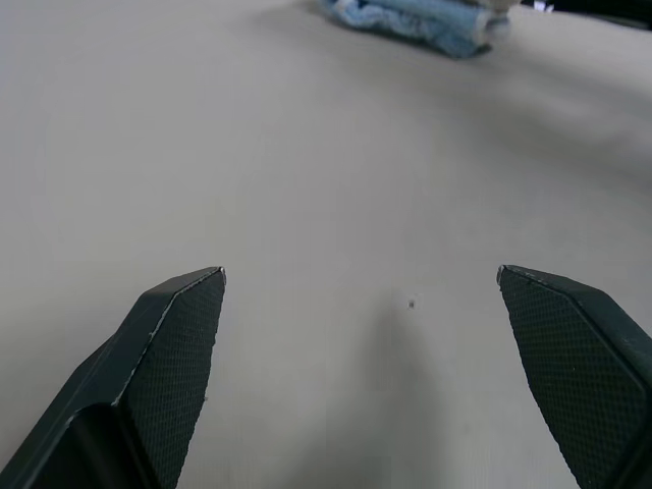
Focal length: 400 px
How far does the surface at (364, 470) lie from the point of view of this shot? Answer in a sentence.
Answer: Relative to the camera, the surface at (364, 470) sits at a depth of 0.095 m.
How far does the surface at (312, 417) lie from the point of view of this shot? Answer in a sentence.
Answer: Relative to the camera, the surface at (312, 417) sits at a depth of 0.102 m.
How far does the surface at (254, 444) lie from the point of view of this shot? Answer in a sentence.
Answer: Relative to the camera, the surface at (254, 444) sits at a depth of 0.094 m.
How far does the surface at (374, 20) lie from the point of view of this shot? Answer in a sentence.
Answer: Relative to the camera, the surface at (374, 20) sits at a depth of 0.343 m.
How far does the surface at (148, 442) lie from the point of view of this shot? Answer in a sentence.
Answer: Relative to the camera, the surface at (148, 442) sits at a depth of 0.061 m.
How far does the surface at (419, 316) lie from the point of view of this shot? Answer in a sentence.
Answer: Relative to the camera, the surface at (419, 316) sits at a depth of 0.131 m.
